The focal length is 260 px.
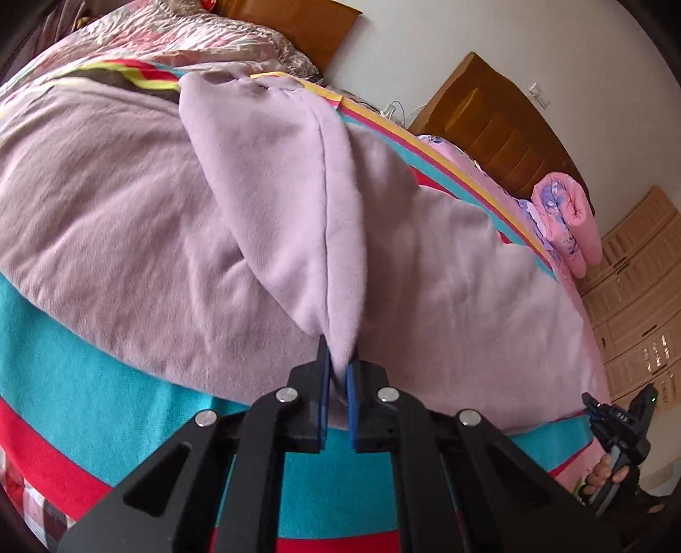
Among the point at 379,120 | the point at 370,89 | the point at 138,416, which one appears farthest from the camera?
the point at 370,89

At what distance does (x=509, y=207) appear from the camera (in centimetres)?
111.0

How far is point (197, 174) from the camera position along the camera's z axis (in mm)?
142

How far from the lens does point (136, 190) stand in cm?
11.5

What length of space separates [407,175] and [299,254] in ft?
0.576

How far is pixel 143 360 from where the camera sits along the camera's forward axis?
3.64 inches

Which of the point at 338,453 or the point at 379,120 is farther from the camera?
the point at 379,120

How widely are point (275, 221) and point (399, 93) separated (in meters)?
1.550

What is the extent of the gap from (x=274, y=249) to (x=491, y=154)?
5.390ft

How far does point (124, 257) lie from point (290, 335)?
9.4 cm

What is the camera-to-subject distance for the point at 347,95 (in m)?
1.167

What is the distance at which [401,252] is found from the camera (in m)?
0.196

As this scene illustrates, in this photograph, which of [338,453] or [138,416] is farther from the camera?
[338,453]

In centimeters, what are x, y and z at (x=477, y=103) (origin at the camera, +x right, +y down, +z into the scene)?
(76.6, -97.7, 105.4)

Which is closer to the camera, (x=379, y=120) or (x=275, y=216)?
(x=275, y=216)

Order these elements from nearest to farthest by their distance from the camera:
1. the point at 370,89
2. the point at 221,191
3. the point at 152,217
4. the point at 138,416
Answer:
the point at 138,416
the point at 152,217
the point at 221,191
the point at 370,89

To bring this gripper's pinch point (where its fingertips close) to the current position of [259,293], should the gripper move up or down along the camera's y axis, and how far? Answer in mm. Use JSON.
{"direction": "up", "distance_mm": 28}

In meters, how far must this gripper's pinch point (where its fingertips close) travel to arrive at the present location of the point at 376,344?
0.025

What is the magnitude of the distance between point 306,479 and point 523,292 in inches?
11.40

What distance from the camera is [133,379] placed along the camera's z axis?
89mm

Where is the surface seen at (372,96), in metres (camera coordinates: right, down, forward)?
(0.194, -1.071, 1.251)

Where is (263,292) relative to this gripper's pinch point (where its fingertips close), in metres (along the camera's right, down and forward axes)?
(-0.037, -0.029, -0.005)

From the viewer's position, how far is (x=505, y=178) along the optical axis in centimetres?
134.8

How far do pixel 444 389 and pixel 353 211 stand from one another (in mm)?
124

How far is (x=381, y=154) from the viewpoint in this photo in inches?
8.50

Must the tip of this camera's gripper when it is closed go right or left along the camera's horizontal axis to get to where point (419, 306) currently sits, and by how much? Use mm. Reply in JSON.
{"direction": "right", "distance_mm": 56}

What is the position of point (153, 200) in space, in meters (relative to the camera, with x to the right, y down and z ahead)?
(-0.107, -0.046, 0.118)
